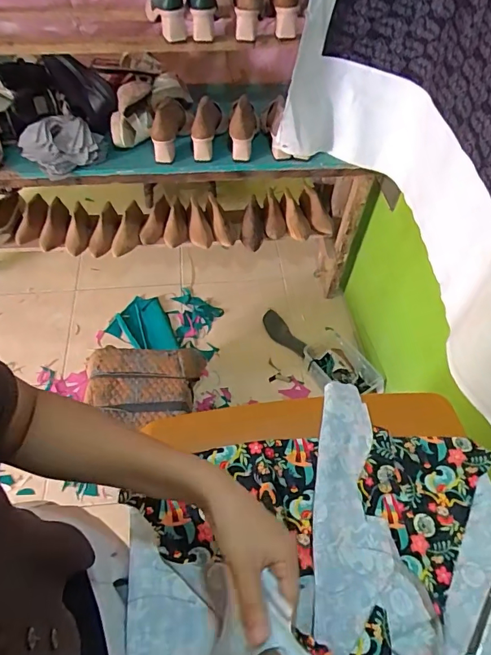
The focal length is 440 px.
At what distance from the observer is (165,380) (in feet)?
3.790

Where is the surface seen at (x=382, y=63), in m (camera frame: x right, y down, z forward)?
(0.318, -0.613, 1.023)

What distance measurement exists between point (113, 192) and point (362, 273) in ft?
3.628

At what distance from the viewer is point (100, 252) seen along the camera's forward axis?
144.2cm

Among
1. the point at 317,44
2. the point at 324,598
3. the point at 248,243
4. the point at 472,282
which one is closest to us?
the point at 324,598

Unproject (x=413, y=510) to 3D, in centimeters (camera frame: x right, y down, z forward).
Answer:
(21.9, 23.8, 57.4)

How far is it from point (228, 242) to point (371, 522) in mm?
1091

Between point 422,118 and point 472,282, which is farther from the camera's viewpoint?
point 422,118

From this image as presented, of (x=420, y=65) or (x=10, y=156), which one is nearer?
(x=420, y=65)

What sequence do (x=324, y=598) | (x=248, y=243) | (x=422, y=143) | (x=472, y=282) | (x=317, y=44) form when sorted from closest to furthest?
(x=324, y=598), (x=472, y=282), (x=317, y=44), (x=422, y=143), (x=248, y=243)

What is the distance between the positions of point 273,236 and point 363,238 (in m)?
0.303

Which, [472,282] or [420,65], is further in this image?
[420,65]

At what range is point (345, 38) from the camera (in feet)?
3.262

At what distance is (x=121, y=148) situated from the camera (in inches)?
45.55

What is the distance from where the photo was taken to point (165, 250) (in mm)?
1718

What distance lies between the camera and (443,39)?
36.23 inches

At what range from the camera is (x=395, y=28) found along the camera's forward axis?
968 mm

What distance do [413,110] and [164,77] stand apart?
0.660 m

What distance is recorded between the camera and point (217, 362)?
1495mm

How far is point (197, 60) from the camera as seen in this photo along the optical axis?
1.323 meters

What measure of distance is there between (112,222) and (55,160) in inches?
16.77

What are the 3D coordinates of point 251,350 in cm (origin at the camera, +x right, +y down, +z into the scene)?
(2.2, 8.0, 150.5)

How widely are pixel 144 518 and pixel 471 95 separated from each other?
2.993 feet
